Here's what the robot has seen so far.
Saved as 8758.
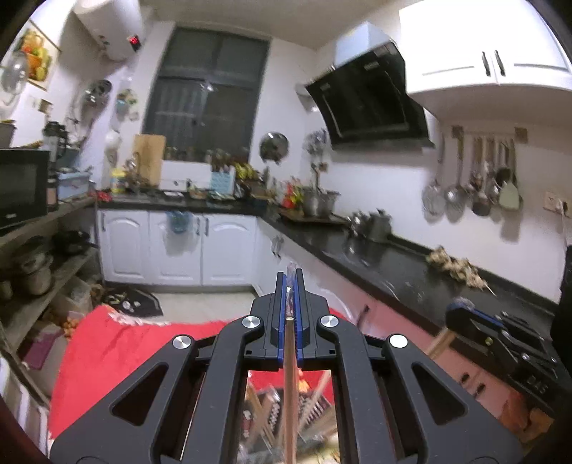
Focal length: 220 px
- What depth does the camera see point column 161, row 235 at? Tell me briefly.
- 140 cm, roughly.
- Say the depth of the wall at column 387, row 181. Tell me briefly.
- The depth is 122 cm.
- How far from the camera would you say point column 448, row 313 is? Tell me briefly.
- 11 cm, roughly.
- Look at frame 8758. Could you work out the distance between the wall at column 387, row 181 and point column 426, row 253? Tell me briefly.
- approx 50 cm
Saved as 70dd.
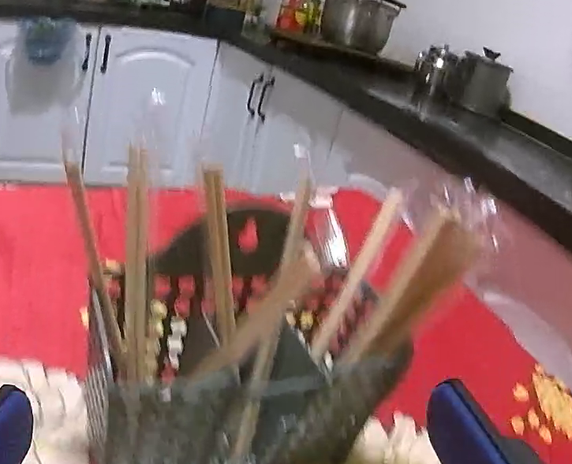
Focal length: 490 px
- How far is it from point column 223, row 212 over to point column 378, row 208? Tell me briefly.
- 48 cm or so.
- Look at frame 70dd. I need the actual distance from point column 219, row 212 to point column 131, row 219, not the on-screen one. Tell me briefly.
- It comes to 4 cm.
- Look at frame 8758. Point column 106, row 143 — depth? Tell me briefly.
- 127 cm.
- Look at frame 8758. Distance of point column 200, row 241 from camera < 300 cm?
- Yes.
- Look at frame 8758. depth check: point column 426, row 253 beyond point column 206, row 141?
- No.
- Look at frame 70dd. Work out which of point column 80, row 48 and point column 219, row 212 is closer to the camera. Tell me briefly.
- Going with point column 219, row 212.
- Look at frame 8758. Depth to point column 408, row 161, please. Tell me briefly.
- The depth is 107 cm.
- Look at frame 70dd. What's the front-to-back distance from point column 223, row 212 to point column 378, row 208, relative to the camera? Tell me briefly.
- Just about 45 cm.
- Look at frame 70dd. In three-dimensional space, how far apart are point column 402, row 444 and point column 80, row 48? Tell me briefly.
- roughly 150 cm
